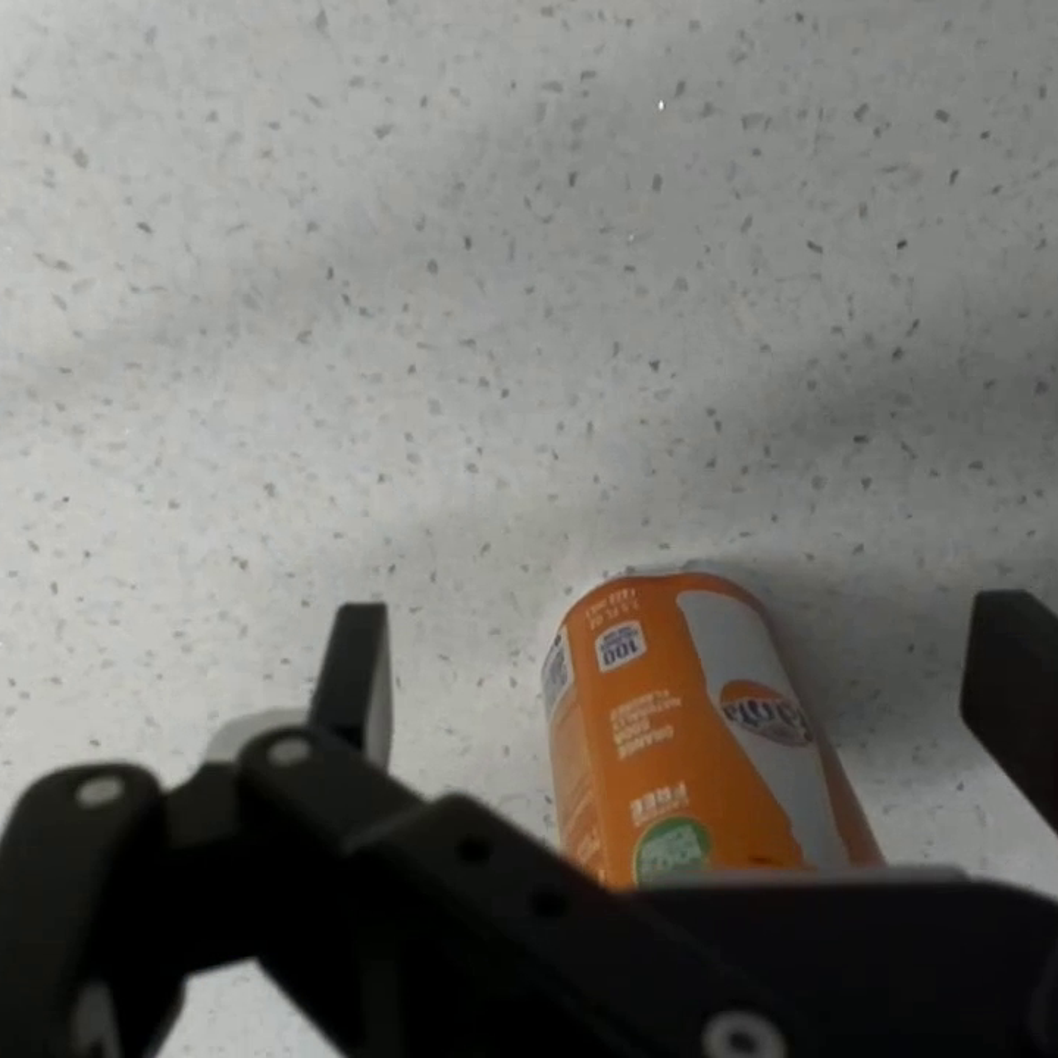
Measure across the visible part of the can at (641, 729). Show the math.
Real size: about 5.3 cm
Edge pixels: (548, 738), (809, 715)
Size in pixels = sqrt((809 - 548)^2 + (738 - 715)^2) = 262 px
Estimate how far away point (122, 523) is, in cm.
24.1
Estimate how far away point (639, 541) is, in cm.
24.6
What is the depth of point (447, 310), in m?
0.221
